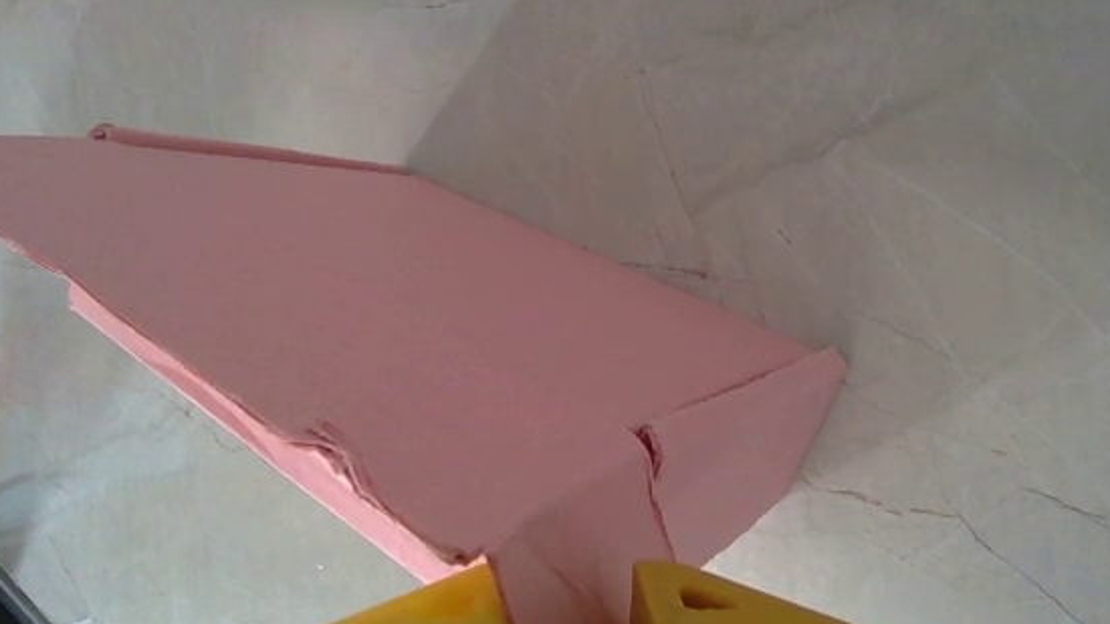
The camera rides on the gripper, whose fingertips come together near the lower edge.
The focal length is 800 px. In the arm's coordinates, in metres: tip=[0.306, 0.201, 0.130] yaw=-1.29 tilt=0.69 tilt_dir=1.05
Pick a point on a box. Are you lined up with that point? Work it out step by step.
Box: pixel (372, 307)
Going straight down, the gripper lands at: (574, 606)
Error right in the image ≈ -0.045 m
Error up in the image ≈ 0.036 m
Image right, in the arm's axes = (cos(yaw), sin(yaw)) = (cos(-1.29), sin(-1.29)) = (0.277, -0.961)
Image up, in the arm's axes = (-sin(yaw), cos(yaw)) = (0.961, 0.277)
Move = error right × image right + error up × image up = -0.045 × (0.277, -0.961) + 0.036 × (0.961, 0.277) = (0.022, 0.053) m
Target = tip + move = (0.306, 0.201) + (0.022, 0.053) = (0.328, 0.254) m
Distance to move = √(0.022² + 0.053²) = 0.057 m
Lined up (within 0.02 m)? 0.057 ≥ 0.02, so no
